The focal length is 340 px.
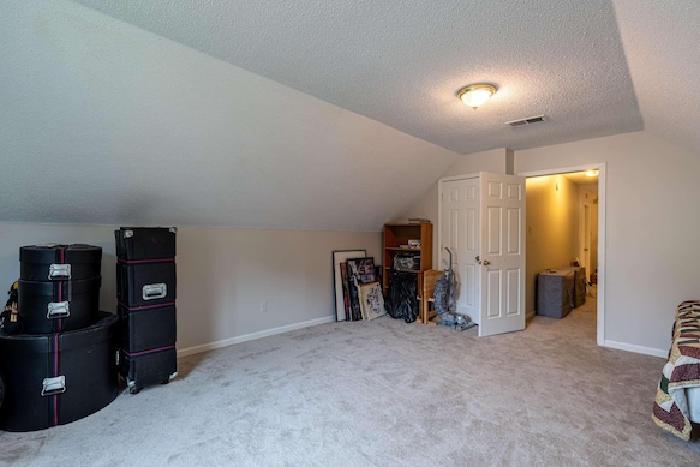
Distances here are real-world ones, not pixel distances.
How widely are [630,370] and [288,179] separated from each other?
369 cm

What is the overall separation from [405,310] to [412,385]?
2.11m

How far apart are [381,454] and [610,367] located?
2562 mm

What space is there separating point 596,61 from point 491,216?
2143 mm

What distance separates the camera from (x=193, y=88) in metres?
2.37

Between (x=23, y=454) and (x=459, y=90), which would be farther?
(x=459, y=90)

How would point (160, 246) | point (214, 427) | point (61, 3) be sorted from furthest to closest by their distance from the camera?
point (160, 246), point (214, 427), point (61, 3)

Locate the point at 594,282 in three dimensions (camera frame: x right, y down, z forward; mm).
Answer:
(5488, 1108, 7670)

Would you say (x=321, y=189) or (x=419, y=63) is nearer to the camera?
(x=419, y=63)

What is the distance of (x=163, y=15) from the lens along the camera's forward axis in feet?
5.98

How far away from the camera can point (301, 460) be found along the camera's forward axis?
1.82m

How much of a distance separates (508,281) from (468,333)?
84 centimetres

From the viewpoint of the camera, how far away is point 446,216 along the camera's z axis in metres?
4.83

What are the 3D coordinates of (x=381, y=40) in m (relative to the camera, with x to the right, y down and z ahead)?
(0.18, -1.15, 2.04)

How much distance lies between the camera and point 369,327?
4.49 meters

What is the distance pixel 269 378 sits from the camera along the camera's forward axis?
284cm

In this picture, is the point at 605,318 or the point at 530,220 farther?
the point at 530,220

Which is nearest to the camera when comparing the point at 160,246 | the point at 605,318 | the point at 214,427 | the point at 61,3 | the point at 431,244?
the point at 61,3

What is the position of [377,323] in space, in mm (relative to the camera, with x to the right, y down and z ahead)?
(378, 1242, 4674)

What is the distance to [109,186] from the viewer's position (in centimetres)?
271

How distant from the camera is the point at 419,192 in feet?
16.5

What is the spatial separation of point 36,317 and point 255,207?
198 cm

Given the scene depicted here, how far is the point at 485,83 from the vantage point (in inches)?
103
